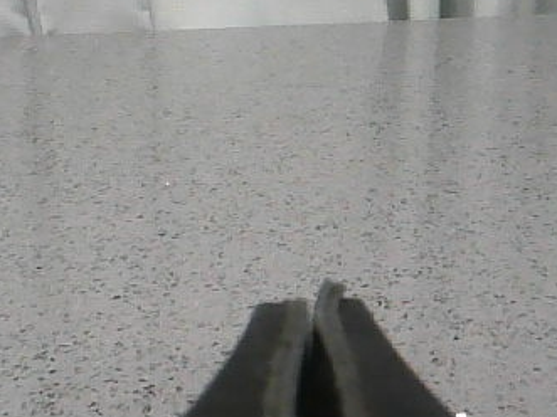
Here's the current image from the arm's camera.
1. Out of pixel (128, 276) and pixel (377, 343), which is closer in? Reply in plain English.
Pretty sure it's pixel (377, 343).
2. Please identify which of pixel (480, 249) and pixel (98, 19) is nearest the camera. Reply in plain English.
The closer one is pixel (480, 249).
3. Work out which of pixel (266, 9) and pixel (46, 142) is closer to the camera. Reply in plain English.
That's pixel (46, 142).
